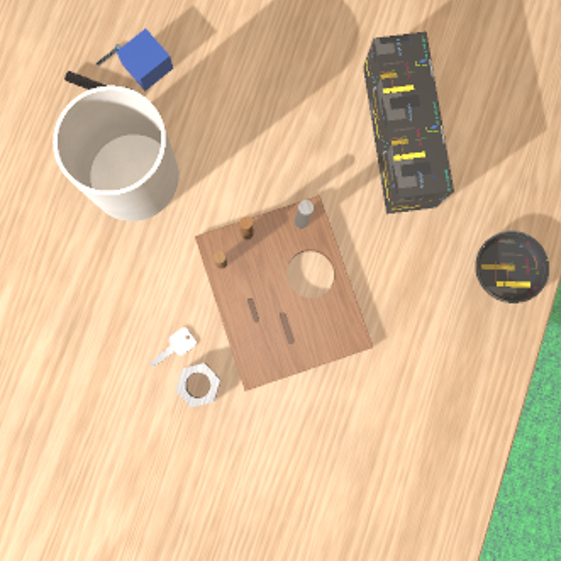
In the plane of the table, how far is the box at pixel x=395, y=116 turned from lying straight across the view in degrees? 82
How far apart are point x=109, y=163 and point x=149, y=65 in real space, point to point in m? 0.092
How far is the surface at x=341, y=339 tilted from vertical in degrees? 90
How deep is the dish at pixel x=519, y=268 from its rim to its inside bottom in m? 0.015
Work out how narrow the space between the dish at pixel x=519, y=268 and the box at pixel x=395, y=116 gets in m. 0.048
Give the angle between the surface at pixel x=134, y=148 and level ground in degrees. 0
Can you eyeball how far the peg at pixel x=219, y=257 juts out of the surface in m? 0.042
